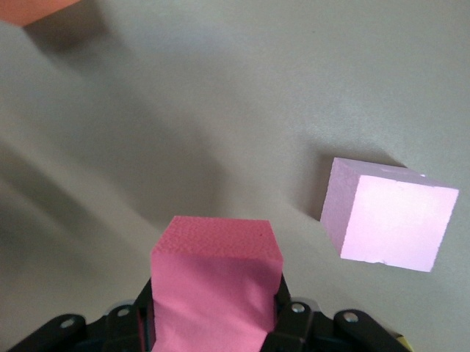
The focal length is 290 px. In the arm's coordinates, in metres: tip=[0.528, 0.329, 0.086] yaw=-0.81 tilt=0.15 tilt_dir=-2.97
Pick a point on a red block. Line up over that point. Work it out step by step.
Red block: at (216, 282)
Going straight down, the gripper lands at: (218, 280)
Gap right in the image: about 0.005 m
Gap up in the image: about 0.023 m
Image right, in the arm's axes = (cos(yaw), sin(yaw)) = (cos(-0.81), sin(-0.81)) = (0.689, -0.724)
Image up, in the arm's axes = (-sin(yaw), cos(yaw)) = (0.724, 0.689)
Move = gap right * image right + gap up * image up = 0.005 * (0.689, -0.724) + 0.023 * (0.724, 0.689) = (0.020, 0.012) m
Target = tip + move = (0.528, 0.329) + (0.020, 0.012) = (0.548, 0.341) m
Length of the move = sqrt(0.020^2 + 0.012^2) = 0.023 m
Lined up before the move (within 0.02 m)? 0.023 >= 0.02, so no
